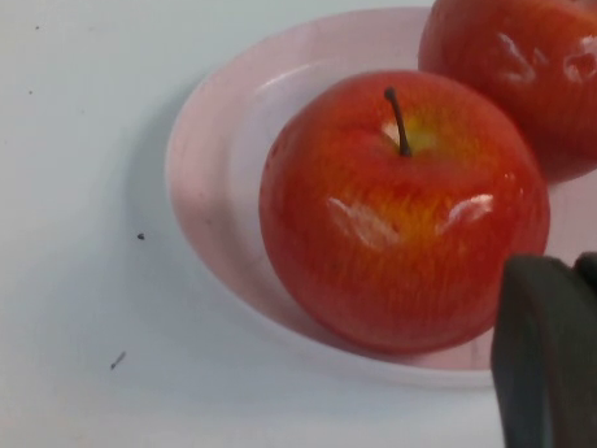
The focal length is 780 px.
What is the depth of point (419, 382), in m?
0.216
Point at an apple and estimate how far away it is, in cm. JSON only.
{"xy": [401, 188], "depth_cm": 18.8}
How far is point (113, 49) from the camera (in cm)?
36.8
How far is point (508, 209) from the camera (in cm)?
19.1
